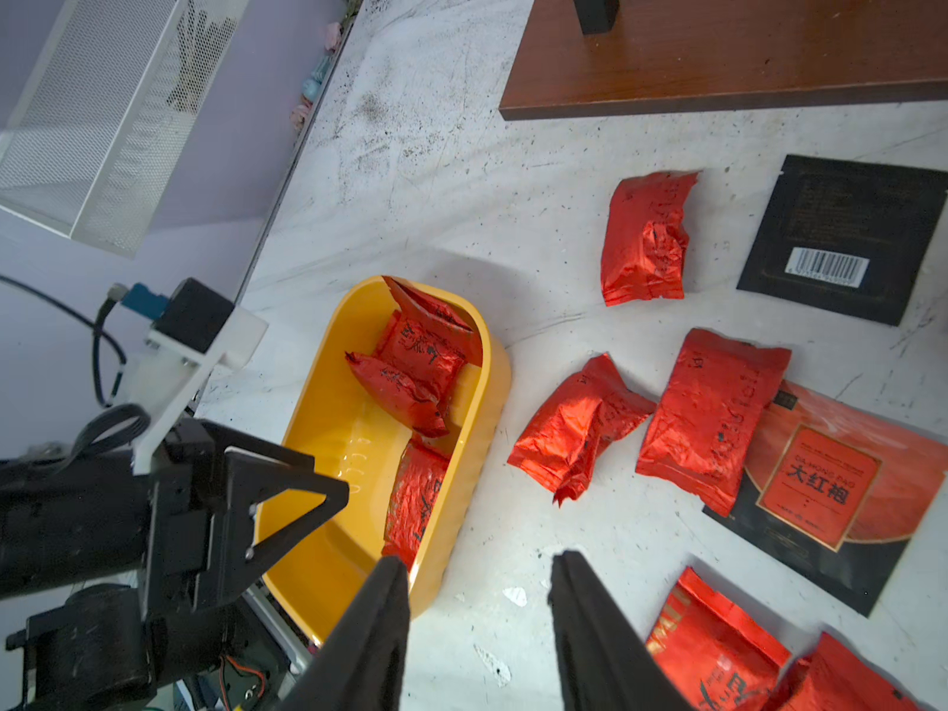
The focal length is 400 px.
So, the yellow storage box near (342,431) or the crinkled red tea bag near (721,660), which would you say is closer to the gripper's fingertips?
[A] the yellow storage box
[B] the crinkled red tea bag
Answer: [B] the crinkled red tea bag
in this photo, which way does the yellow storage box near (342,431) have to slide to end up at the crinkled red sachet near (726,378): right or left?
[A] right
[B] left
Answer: [A] right
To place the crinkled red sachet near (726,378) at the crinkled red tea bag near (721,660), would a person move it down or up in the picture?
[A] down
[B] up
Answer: [A] down
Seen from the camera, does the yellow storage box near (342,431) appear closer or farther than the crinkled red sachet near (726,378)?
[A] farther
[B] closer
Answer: [A] farther
